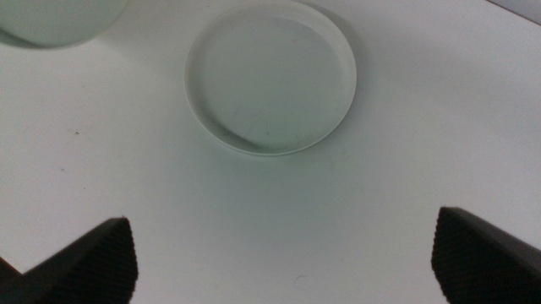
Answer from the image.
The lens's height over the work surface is 38.3 cm.
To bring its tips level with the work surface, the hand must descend 26.0 cm.
